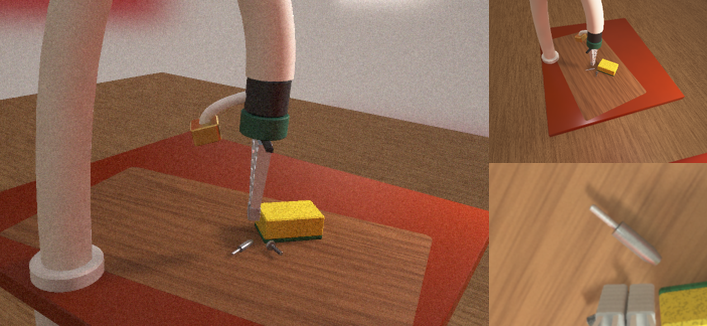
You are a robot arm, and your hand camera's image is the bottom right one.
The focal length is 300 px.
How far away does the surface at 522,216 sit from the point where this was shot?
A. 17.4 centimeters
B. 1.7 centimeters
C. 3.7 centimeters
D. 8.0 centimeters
A
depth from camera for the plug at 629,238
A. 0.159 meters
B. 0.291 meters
A
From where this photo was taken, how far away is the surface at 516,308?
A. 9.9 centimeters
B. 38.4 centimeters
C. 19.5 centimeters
C
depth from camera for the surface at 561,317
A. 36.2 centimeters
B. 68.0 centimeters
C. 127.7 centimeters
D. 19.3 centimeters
D
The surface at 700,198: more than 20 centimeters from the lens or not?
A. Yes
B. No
B
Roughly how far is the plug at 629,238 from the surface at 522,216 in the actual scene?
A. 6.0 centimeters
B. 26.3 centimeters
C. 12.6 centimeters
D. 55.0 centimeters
A
